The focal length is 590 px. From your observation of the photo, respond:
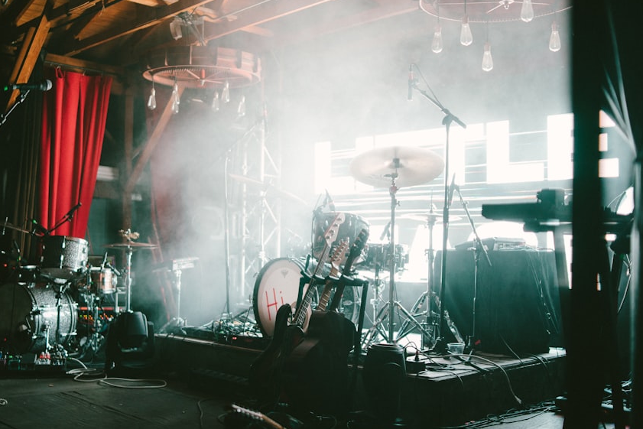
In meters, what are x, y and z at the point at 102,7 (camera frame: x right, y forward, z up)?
(-2.57, 6.86, 2.42)

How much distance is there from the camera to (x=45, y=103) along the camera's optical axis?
7855mm

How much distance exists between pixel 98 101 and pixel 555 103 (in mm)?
6215

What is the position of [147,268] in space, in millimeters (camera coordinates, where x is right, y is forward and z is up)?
(-2522, 8489, -789)

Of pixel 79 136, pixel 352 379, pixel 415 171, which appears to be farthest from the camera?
pixel 79 136

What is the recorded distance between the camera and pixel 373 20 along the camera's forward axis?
306 inches

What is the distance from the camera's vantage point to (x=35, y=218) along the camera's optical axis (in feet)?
24.7

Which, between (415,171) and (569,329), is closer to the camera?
(569,329)

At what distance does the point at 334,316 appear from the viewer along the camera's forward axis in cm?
378

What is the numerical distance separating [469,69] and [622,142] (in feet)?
20.1

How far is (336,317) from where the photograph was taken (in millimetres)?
3773

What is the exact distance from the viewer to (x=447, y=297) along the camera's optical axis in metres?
5.85

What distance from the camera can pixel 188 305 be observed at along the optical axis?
8.51 m

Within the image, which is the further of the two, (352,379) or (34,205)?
(34,205)

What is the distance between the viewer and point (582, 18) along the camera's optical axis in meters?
0.98

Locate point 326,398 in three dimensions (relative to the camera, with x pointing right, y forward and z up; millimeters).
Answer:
(34, 3710, -1164)

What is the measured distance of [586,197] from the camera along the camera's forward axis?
986mm

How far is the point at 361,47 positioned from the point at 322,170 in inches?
79.2

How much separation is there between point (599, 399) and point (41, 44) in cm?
793

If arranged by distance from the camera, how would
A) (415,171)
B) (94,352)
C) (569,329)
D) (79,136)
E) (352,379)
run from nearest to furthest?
(569,329), (352,379), (415,171), (94,352), (79,136)

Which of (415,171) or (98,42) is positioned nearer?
(415,171)

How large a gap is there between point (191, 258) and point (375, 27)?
420 cm

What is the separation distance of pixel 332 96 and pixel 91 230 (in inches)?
164
